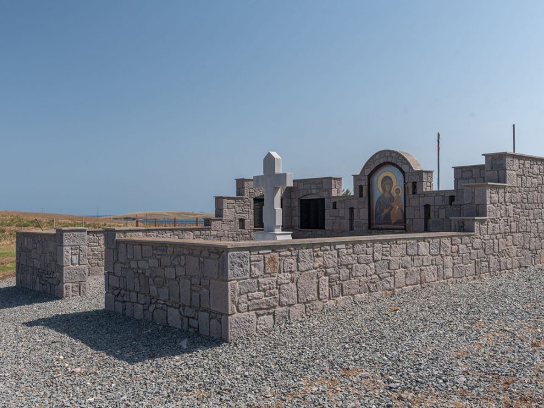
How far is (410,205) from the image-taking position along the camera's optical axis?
15.5 metres

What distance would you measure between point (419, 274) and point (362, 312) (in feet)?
7.72

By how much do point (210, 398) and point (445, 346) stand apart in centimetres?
317

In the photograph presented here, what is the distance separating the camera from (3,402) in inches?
211

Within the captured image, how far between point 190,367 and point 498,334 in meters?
4.31

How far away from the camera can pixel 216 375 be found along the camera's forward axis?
5775 millimetres

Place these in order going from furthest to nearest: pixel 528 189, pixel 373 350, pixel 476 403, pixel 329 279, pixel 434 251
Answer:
pixel 528 189
pixel 434 251
pixel 329 279
pixel 373 350
pixel 476 403

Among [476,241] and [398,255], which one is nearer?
[398,255]

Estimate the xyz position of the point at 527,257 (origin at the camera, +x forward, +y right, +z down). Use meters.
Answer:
(13.69, 7.37, 1.55)

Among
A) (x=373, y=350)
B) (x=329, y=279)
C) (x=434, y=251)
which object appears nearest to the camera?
(x=373, y=350)

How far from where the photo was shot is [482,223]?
12045 millimetres

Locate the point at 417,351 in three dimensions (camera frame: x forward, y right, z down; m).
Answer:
(6.09, 1.87, 1.89)

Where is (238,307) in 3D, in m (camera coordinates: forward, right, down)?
(7.04, -0.49, 1.54)

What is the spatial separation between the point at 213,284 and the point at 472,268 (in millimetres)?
7291

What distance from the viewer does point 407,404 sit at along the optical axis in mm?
4646

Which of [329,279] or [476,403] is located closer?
[476,403]

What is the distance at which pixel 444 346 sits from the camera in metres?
6.28

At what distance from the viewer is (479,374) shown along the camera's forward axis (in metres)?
5.28

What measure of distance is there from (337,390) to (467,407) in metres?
1.29

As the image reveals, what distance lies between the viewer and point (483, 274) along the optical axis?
11.9 metres

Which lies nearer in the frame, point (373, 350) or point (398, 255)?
point (373, 350)

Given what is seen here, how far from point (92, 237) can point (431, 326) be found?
9785 millimetres

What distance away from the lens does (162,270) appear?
8226 millimetres
